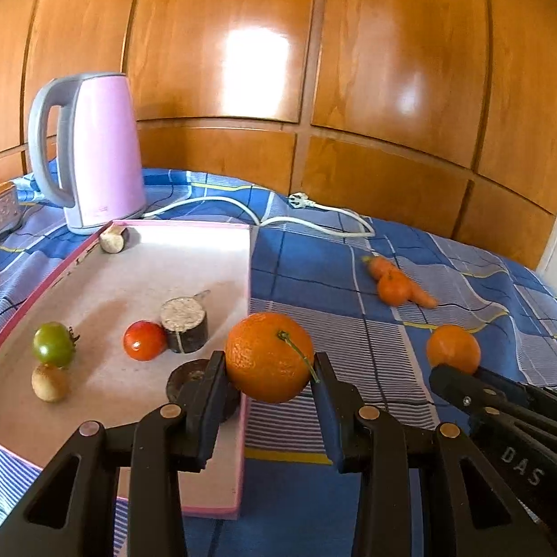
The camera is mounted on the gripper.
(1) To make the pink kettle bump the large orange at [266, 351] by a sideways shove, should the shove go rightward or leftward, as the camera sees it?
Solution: Rightward.
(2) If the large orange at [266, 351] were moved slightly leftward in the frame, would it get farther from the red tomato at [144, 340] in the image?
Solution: No.
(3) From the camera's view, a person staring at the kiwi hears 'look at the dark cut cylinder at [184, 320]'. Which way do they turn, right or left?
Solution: Right.
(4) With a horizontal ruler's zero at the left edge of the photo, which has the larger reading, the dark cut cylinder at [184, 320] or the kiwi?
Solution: The dark cut cylinder.
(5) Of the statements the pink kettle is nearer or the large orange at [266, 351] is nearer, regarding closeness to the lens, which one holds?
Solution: The large orange is nearer.
